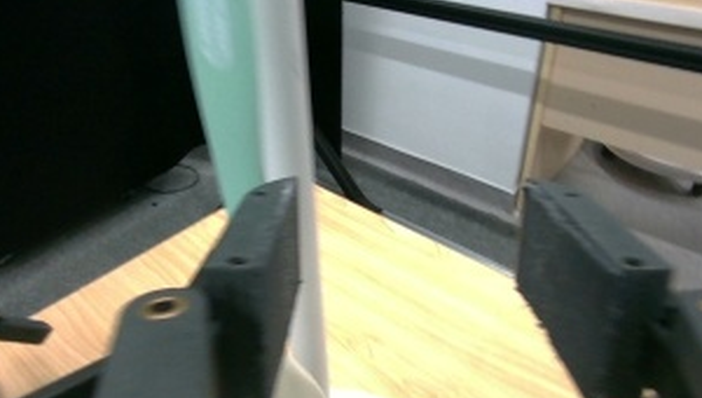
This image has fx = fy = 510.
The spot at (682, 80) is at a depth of 47 in.
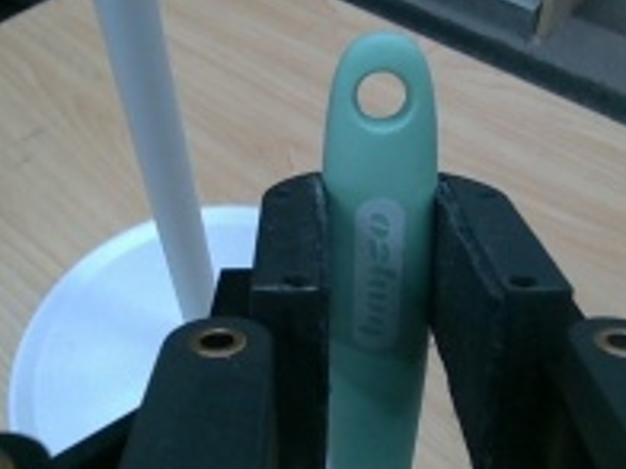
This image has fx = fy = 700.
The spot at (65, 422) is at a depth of 14 in.
